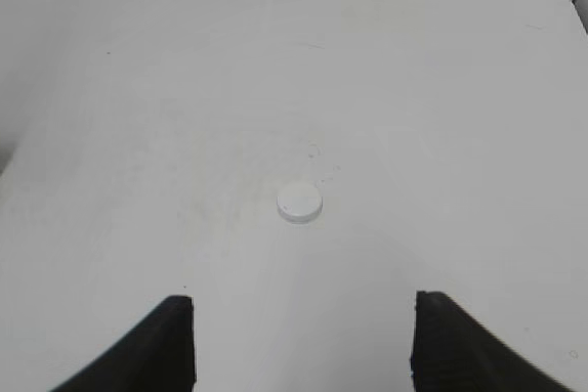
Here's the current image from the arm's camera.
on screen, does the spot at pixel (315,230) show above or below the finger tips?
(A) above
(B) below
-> (A)
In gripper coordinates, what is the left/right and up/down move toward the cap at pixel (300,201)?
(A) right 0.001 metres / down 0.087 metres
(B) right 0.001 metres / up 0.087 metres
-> (A)
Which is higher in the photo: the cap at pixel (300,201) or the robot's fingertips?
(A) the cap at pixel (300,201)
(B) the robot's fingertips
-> (A)
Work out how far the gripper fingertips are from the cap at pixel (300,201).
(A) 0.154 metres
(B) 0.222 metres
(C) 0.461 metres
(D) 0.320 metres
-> (D)
